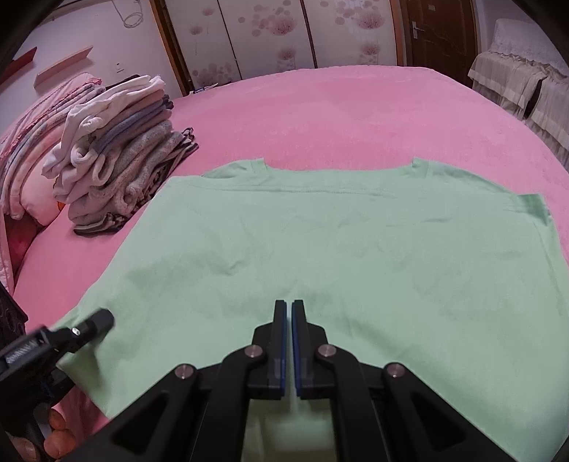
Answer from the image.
The pink bed at (341, 112) appears at a camera distance of 36.3 cm.
Straight-line distance, the point at (213, 285) to the pink bed at (341, 112): 36.4 cm.
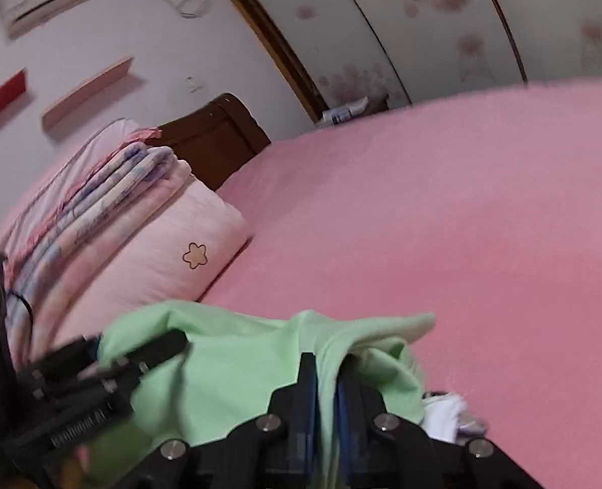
The point at (73, 162) appears at a camera distance of 53.5 cm.
Straight-line distance, the point at (323, 48) to the point at (426, 125): 126.0 cm.
